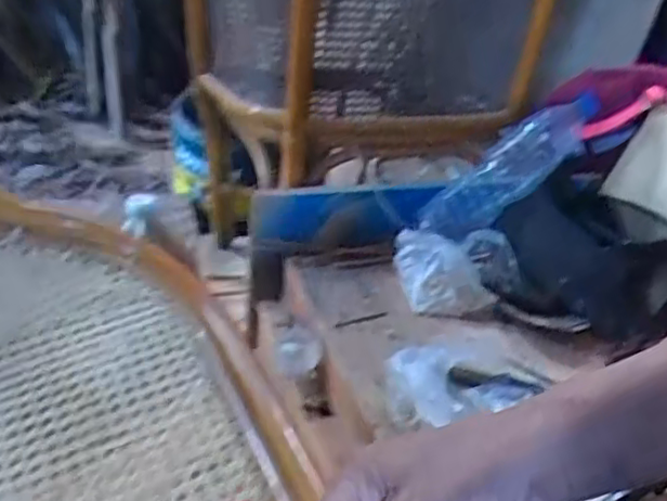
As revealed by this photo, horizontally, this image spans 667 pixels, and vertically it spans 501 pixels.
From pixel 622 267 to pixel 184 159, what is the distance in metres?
1.171

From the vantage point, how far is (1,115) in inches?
89.60

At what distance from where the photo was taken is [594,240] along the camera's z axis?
871mm

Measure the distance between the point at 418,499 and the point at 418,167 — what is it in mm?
1124

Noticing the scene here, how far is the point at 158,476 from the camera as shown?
487 millimetres

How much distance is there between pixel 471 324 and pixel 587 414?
508 millimetres

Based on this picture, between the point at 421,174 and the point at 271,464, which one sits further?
the point at 421,174

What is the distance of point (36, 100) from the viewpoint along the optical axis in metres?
2.441

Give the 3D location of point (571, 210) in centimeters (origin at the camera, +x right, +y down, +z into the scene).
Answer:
(30.5, -5.1, 89.9)

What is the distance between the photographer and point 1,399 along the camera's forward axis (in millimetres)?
555

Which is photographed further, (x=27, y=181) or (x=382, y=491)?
(x=27, y=181)

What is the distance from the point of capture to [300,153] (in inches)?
43.68

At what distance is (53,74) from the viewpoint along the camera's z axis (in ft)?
8.241

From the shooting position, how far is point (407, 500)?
290mm

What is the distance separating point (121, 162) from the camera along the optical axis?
7.108 ft

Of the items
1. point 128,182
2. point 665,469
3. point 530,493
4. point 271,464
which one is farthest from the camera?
point 128,182

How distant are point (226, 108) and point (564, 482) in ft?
2.994

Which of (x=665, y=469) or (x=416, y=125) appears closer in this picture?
(x=665, y=469)

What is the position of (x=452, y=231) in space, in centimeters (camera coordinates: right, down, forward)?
(15.1, -2.4, 89.3)

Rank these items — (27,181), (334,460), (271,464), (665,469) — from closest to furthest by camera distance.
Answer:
1. (665,469)
2. (271,464)
3. (334,460)
4. (27,181)

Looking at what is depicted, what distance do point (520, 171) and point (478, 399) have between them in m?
0.373

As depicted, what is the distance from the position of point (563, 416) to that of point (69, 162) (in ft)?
6.707

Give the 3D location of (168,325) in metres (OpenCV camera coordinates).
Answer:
(-0.143, 0.065, 0.605)
